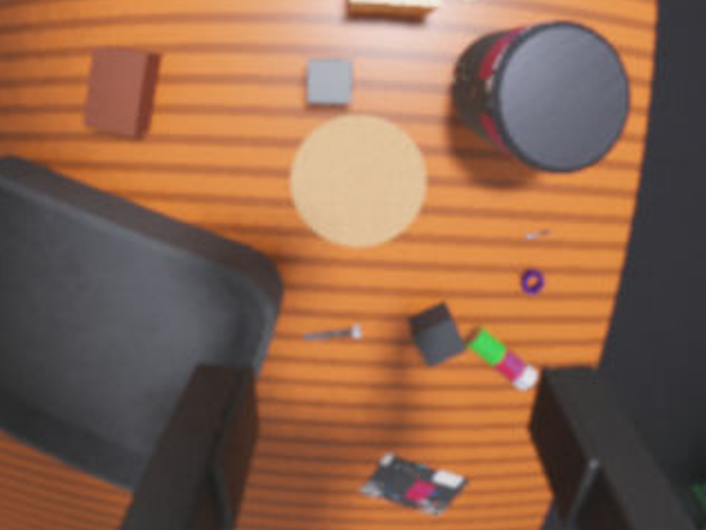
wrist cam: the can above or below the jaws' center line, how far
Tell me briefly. Go 64 mm up.
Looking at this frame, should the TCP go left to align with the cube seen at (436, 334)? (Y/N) N
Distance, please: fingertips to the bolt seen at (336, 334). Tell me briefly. roughly 257 mm
